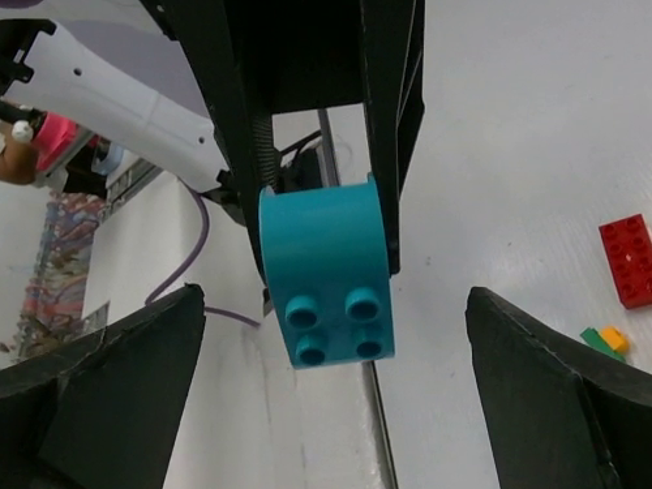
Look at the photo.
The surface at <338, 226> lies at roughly 13 centimeters from the camera.
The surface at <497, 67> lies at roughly 53 centimeters from the camera.
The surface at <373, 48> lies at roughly 14 centimeters from the camera.
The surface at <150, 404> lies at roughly 11 centimeters from the camera.
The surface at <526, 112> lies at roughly 49 centimeters from the camera.
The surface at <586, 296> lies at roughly 39 centimeters from the camera.
